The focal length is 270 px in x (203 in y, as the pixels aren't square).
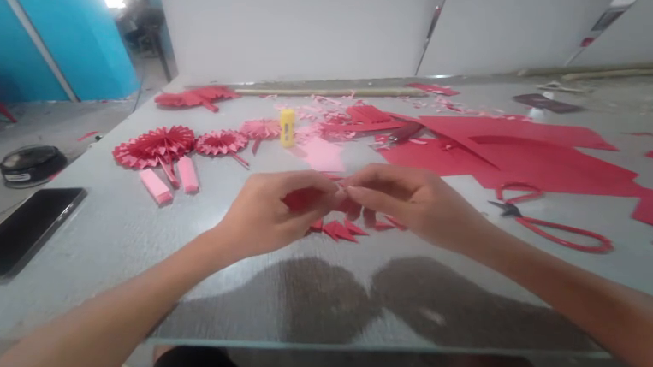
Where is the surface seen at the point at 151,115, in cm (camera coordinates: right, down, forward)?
(-44.5, -22.4, 59.6)

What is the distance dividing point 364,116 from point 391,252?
1.382 feet

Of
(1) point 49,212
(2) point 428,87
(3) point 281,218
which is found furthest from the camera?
(2) point 428,87

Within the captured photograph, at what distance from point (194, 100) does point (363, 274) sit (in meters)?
0.67

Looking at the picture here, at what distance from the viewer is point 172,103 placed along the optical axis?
644 mm

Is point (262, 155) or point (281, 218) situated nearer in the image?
point (281, 218)

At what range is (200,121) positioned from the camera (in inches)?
22.86

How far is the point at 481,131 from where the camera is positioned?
0.62 m

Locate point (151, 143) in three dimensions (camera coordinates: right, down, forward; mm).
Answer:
(-321, -91, 444)

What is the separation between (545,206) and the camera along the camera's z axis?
468mm

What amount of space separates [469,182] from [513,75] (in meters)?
0.87

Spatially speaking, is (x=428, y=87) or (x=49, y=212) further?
(x=428, y=87)

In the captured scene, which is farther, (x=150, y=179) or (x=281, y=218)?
(x=150, y=179)

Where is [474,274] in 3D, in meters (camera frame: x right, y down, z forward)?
(0.142, 0.116, 0.358)

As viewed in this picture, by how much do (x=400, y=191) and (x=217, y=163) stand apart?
1.018 ft

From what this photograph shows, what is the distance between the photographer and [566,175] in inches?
20.99

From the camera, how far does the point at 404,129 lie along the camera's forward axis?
61.1 centimetres

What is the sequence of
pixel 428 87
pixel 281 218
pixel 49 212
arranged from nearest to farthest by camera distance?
1. pixel 281 218
2. pixel 49 212
3. pixel 428 87

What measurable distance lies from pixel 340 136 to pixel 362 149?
59 millimetres

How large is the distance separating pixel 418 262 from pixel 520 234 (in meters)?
0.14

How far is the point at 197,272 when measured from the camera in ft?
0.75

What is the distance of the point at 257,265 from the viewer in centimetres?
32.6

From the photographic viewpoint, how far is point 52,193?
0.37 m
